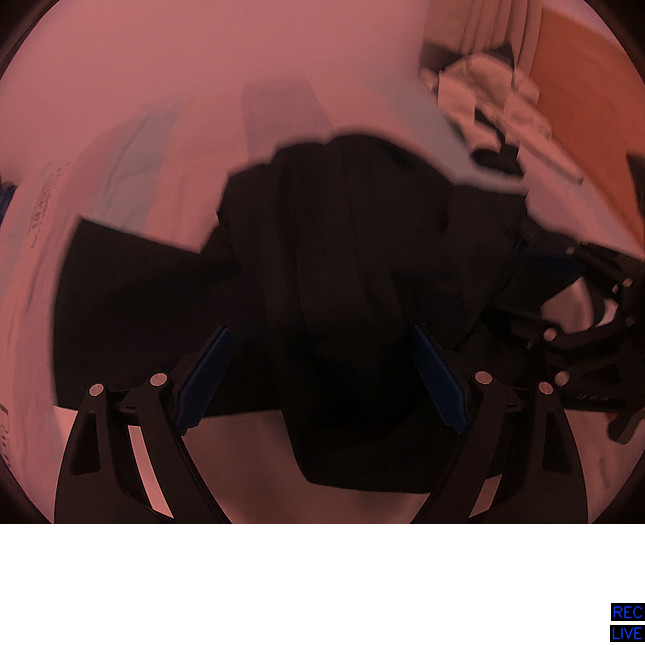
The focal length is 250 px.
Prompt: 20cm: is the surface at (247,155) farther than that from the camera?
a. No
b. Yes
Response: b.

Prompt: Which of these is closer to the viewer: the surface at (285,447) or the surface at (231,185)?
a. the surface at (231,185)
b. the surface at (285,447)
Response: b.

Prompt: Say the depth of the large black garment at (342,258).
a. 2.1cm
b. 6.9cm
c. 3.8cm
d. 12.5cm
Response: d.

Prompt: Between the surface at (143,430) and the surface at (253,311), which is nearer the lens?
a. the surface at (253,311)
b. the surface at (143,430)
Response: b.

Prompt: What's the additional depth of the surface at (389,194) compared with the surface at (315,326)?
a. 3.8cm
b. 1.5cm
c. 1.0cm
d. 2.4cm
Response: a.

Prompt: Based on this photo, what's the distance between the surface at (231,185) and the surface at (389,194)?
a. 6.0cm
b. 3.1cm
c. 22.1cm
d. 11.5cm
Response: d.

